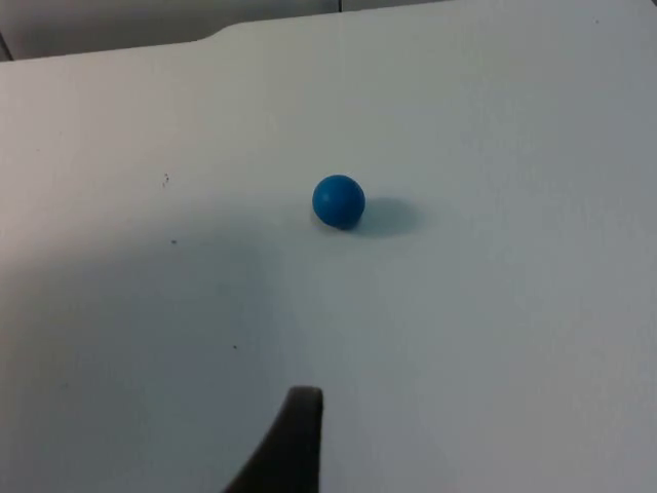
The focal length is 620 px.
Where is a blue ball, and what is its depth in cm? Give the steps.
Pixel: (339, 199)
Endpoints: (313, 191), (364, 210)
Size in the image = sqrt((364 - 313)^2 + (210 - 191)^2) = 54 px
True size: about 4.4 cm
Distance from the camera = focal length * true size / size in the image = 620 * 4.4 / 54 = 50.5 cm
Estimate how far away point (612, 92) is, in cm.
61.9
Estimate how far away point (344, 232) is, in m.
0.52
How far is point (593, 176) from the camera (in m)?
0.55
